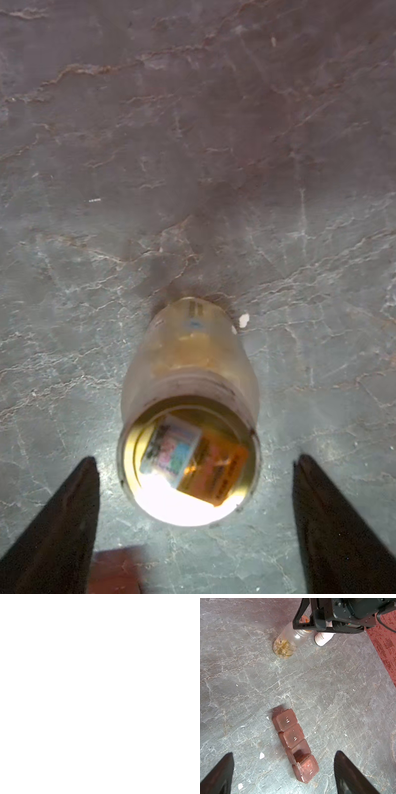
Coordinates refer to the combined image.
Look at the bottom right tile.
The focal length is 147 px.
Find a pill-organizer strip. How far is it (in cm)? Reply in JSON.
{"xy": [289, 725], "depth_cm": 26.6}
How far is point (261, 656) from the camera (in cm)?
32.1
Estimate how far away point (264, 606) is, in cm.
38.3
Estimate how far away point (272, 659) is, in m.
0.332
